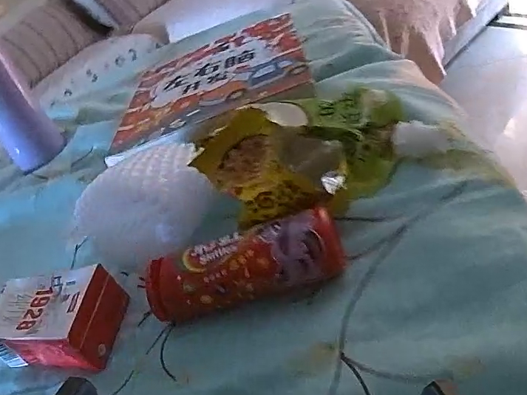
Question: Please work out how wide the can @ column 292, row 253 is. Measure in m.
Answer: 0.030 m or so.

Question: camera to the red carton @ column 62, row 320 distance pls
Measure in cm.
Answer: Roughly 21.4 cm.

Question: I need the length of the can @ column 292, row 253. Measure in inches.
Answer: Looks like 3.6 in.

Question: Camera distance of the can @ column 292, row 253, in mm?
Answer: The depth is 193 mm.

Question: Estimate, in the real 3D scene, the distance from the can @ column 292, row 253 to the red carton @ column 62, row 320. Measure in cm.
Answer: Roughly 12.0 cm in a straight line.

